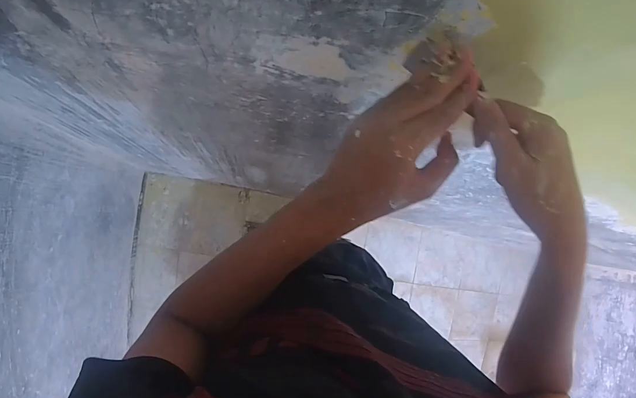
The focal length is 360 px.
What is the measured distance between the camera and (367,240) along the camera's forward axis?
2.270 metres

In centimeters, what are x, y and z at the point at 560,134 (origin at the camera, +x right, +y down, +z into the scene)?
(18.8, -5.9, 23.4)

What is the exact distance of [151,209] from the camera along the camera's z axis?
2034mm

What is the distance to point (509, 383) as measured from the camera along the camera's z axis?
336 mm

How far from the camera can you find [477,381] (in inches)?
9.26

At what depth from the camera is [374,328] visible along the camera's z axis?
309mm

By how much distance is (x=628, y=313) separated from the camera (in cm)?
160.9

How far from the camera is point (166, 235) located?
6.798ft

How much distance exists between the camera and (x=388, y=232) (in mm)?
2247

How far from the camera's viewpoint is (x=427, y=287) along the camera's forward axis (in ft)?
7.869

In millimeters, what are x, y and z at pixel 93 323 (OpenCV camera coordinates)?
(-1112, 537, 1407)

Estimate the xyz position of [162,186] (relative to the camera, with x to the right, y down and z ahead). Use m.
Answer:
(-0.947, -0.101, 2.044)
